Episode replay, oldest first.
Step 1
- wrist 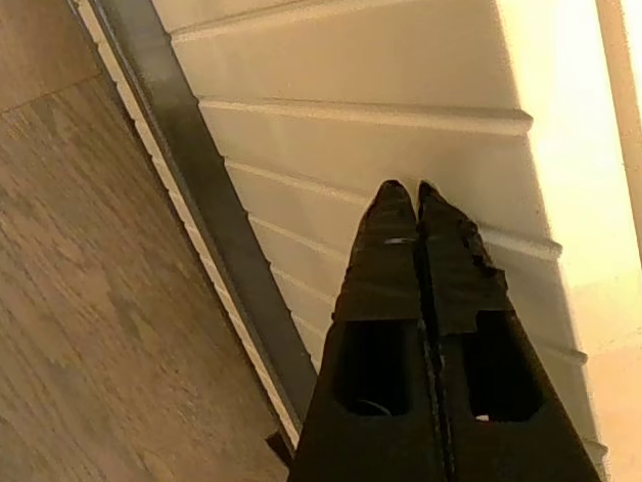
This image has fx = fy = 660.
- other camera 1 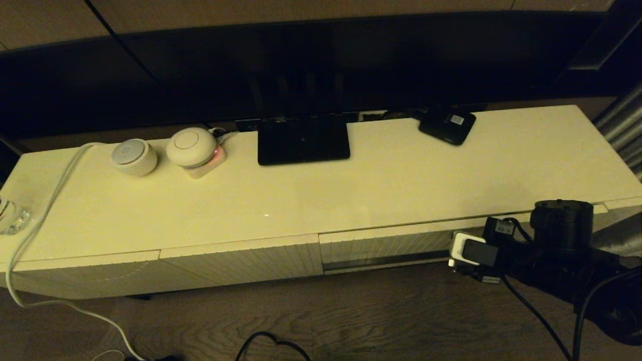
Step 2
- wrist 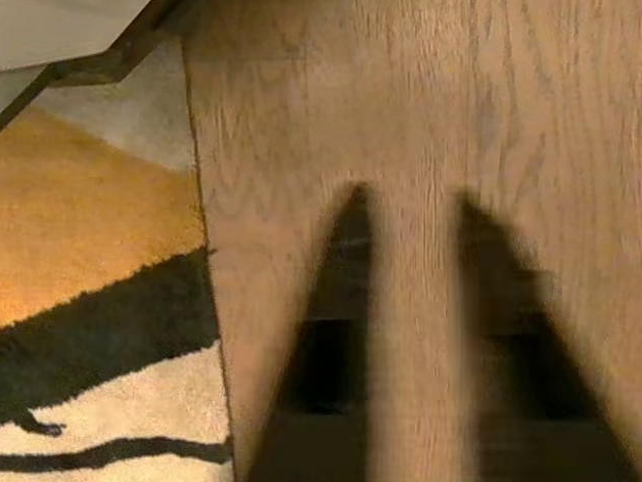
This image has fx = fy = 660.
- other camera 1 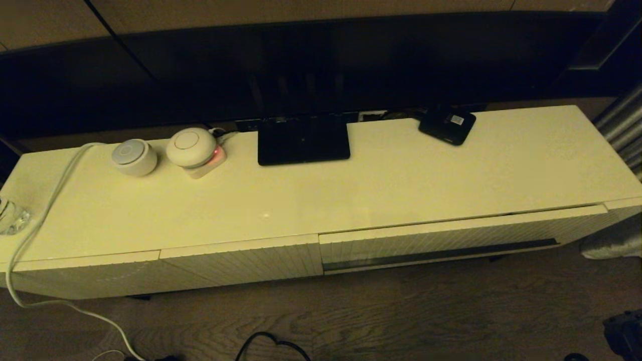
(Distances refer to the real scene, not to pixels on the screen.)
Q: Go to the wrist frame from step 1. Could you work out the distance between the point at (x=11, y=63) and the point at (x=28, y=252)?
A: 12.5 centimetres
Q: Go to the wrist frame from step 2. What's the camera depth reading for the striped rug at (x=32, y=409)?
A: 61.9 centimetres
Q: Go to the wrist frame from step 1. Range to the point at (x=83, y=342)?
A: 49.0 centimetres
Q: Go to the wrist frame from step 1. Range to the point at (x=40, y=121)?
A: 44.9 centimetres
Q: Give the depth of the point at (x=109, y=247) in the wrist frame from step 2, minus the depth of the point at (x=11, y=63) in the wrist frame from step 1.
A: 13.2 centimetres
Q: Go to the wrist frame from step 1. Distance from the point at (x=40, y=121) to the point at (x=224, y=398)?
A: 26.0 centimetres
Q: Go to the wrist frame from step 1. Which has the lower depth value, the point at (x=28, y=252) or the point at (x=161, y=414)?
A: the point at (x=28, y=252)
